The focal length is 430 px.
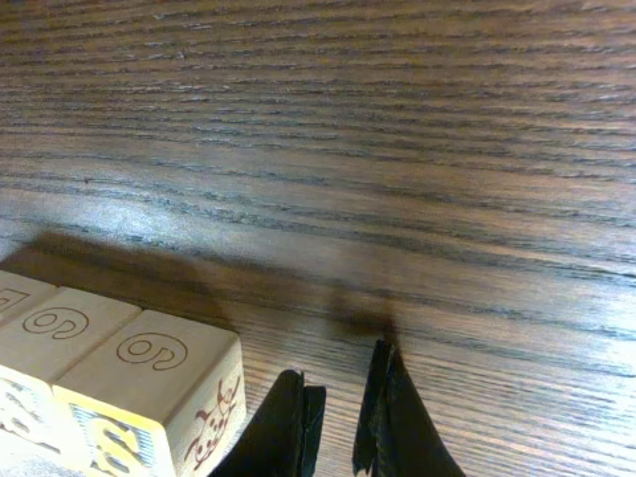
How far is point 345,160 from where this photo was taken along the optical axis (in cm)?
8.3

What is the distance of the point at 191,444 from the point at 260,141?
0.069m

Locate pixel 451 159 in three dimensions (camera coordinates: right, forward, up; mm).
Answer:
(24, 76, 14)

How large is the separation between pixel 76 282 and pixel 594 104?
0.134 m

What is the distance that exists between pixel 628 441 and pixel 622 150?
60mm

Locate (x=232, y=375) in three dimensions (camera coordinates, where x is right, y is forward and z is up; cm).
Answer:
(-2.2, 10.9, -3.5)

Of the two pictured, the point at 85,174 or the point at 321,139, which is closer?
the point at 321,139

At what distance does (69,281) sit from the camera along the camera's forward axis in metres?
0.128

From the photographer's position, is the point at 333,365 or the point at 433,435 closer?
the point at 433,435

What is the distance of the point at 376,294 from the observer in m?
0.093

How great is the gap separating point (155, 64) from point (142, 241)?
0.045 metres

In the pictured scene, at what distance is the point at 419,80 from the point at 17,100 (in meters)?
0.099

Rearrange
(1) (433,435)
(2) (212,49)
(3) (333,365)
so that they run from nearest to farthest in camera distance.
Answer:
(1) (433,435) → (2) (212,49) → (3) (333,365)

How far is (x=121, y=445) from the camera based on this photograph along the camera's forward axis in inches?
3.71

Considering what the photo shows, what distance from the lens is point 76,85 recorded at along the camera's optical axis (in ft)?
0.321

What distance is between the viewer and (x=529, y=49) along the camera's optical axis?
66 mm

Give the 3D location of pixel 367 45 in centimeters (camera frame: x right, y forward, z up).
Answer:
(0.9, 7.4, 3.3)

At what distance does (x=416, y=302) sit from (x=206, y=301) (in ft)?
0.177

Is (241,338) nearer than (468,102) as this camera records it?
No

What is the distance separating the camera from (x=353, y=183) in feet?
0.277

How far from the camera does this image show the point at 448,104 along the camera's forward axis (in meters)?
0.073

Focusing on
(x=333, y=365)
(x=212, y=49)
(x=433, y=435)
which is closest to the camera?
(x=433, y=435)

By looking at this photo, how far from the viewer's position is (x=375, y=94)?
0.250 feet
